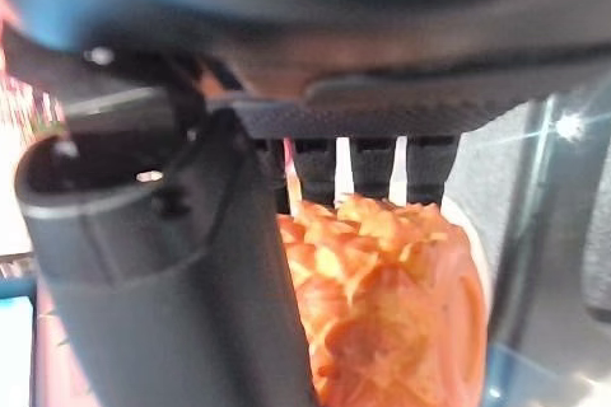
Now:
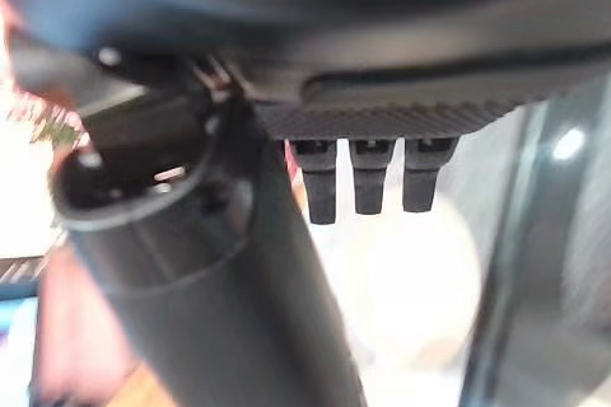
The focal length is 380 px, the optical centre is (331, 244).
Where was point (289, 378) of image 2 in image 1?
on the gripper
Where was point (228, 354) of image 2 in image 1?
on the gripper
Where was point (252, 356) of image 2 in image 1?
on the gripper
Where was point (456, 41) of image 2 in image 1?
on the gripper
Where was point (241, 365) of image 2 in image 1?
on the gripper
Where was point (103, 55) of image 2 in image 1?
on the gripper
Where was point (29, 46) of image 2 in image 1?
on the gripper
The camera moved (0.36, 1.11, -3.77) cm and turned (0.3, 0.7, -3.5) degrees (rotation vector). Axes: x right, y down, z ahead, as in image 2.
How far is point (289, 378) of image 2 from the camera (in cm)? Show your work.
Same point in image 1: it moves with the camera, so can't triangulate
Depth ≈ 7.1 cm
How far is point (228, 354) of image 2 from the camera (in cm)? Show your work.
Same point in image 1: it moves with the camera, so can't triangulate
Depth ≈ 6.4 cm
